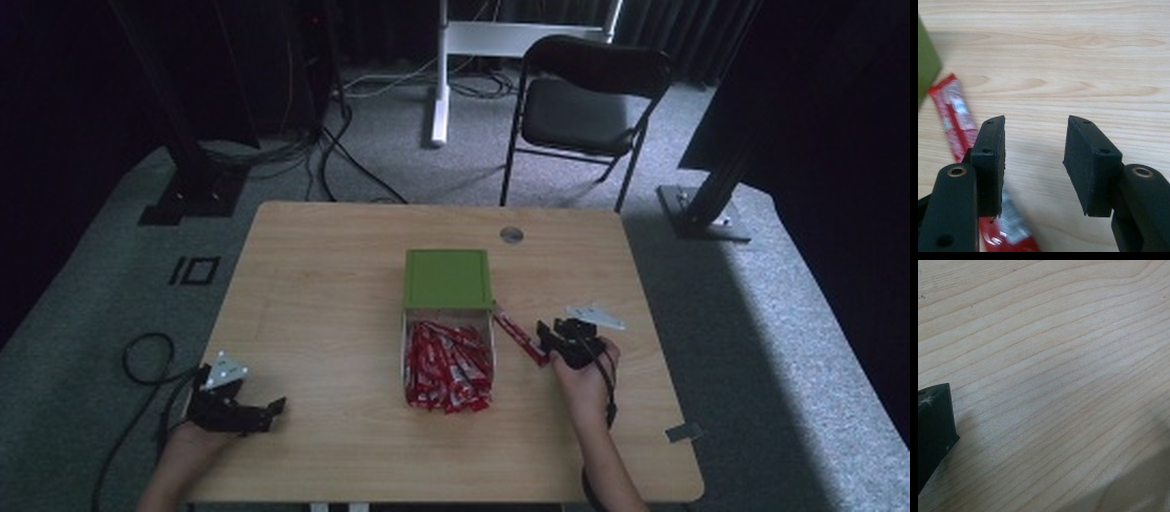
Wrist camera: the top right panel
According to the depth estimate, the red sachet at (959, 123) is 16.1cm from the camera.
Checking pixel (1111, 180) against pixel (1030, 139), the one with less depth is pixel (1111, 180).
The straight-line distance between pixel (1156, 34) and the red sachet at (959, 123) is 19.3cm.
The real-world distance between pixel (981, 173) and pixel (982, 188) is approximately 0.6cm.
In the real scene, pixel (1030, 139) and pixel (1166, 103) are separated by 10.0cm, point to point.
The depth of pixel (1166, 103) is 17.4cm.
